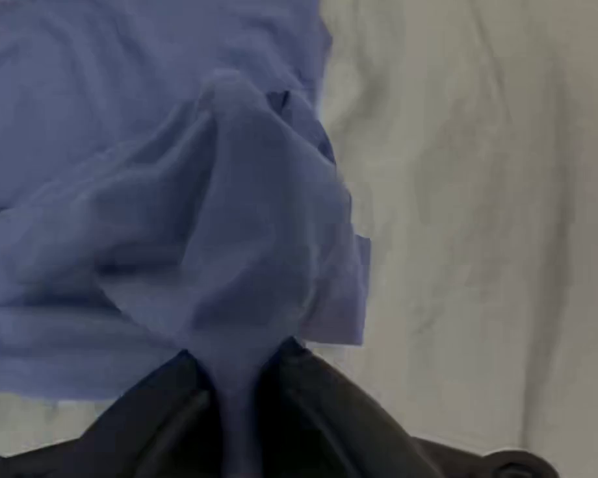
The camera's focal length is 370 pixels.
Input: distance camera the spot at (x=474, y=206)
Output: Around 174mm.
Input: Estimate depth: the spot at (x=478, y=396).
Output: Around 153mm.
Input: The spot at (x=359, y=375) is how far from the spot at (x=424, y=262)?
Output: Around 59mm.
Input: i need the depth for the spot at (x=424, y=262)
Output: Around 169mm.
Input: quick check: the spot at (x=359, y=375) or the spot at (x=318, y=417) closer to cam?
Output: The spot at (x=318, y=417).
